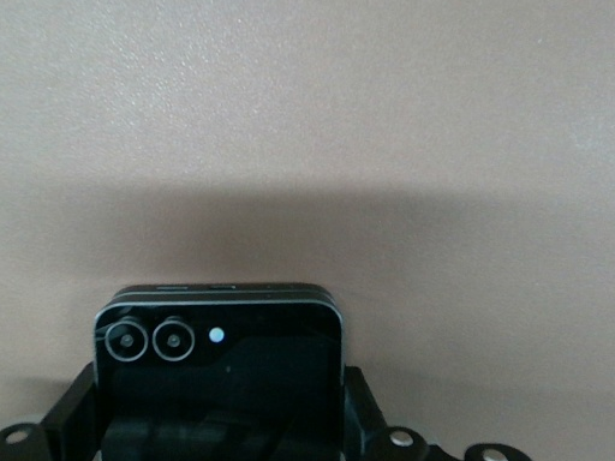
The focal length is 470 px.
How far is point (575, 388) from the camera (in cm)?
15.5
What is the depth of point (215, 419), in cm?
13.3
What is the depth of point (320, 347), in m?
0.130
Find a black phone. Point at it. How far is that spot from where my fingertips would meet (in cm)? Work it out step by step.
Where the fingertips would meet: pixel (224, 382), depth ≈ 16.4 cm
Black phone: pixel (219, 378), depth ≈ 13.1 cm
Forward = object depth − fingertip depth = 13.1 − 16.4 = -3.3 cm
Right of the fingertips ≈ 0.1 cm
Down from the fingertips ≈ -1.4 cm
Distance = √(forward² + right² + down²) = √((-3.3)² + 0.1² + (-1.4)²) = 3.6 cm
